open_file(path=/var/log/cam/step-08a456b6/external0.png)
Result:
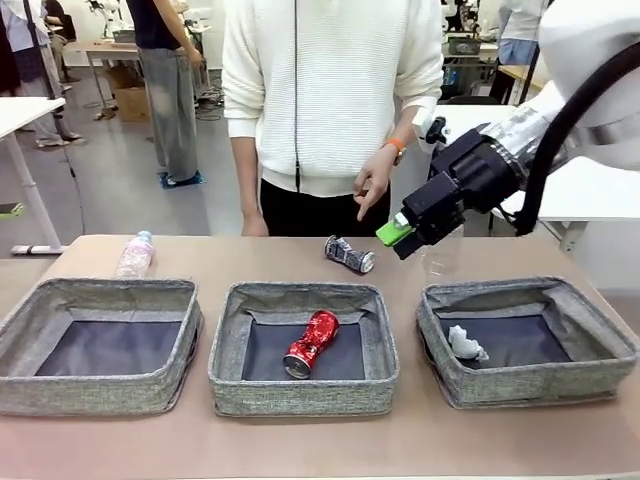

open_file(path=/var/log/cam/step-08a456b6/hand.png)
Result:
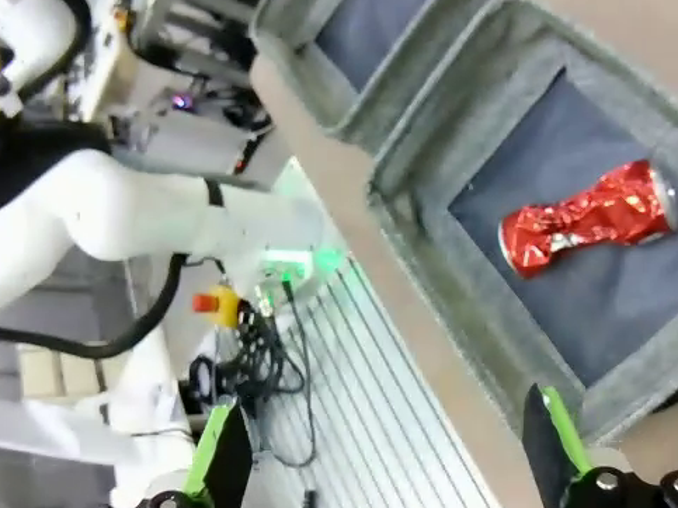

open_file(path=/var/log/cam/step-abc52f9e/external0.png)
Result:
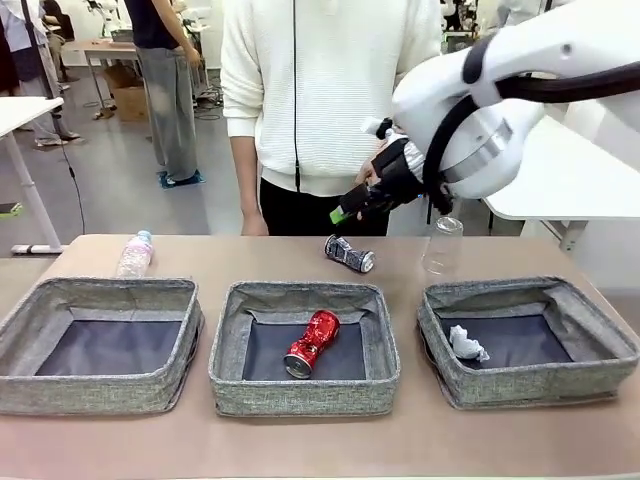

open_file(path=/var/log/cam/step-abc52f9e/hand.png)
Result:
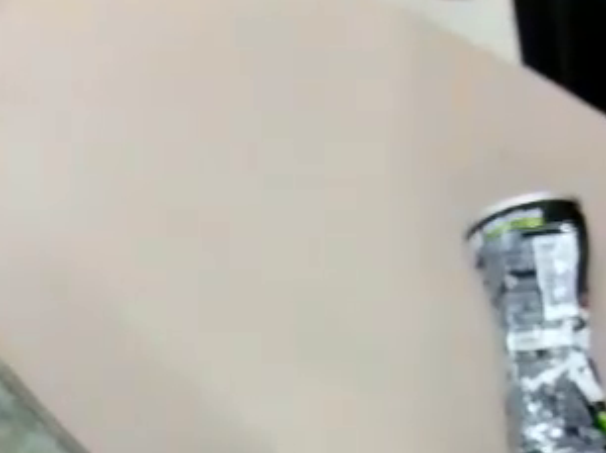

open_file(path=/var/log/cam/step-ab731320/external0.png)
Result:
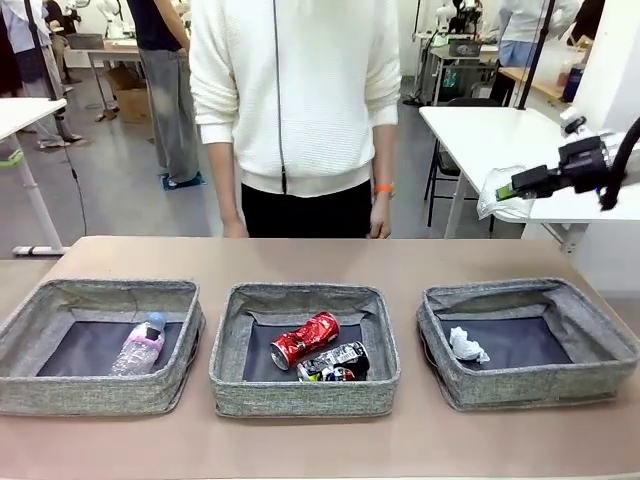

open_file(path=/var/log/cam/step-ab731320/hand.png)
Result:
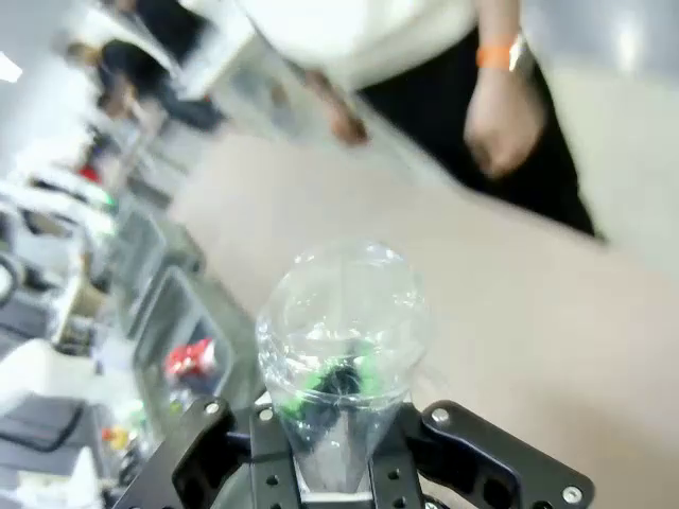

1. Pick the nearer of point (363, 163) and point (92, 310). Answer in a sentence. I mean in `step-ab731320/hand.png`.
Of point (363, 163) and point (92, 310), nearest the camera position is point (363, 163).
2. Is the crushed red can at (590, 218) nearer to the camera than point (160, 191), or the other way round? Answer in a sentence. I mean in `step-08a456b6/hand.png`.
In the comparison between point (160, 191) and the crushed red can at (590, 218), the closer to the camera is the crushed red can at (590, 218).
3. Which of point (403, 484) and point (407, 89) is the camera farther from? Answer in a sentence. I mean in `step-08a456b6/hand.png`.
Between point (407, 89) and point (403, 484), the one that lies farther from the camera is point (403, 484).
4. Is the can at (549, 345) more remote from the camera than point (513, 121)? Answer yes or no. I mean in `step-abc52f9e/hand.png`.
No
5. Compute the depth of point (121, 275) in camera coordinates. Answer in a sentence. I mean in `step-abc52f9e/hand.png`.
The range from the camera to point (121, 275) is 36.2 cm.
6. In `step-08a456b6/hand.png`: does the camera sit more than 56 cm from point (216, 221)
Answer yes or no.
Yes
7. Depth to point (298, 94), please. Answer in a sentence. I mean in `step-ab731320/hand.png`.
The depth of point (298, 94) is 264.0 cm.
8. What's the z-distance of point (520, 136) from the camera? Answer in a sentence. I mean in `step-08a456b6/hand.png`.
In camera coordinates, point (520, 136) has a depth of 40.7 cm.
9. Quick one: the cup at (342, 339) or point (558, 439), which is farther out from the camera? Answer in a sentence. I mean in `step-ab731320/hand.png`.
Of the two, point (558, 439) and the cup at (342, 339), the farther is point (558, 439).
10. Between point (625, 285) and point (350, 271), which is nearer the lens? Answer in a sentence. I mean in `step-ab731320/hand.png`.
Checking point (350, 271) against point (625, 285), the one with less depth is point (350, 271).
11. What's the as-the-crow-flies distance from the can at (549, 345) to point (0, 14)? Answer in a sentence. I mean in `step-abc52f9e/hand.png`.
The Euclidean distance from the can at (549, 345) to point (0, 14) measures 40.9 cm.
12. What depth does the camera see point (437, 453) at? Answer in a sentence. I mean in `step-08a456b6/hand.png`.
Along the camera's viewing axis, point (437, 453) is 60.8 cm out.
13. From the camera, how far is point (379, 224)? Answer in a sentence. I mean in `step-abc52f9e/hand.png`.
The camera is separated from point (379, 224) by 33.8 cm.
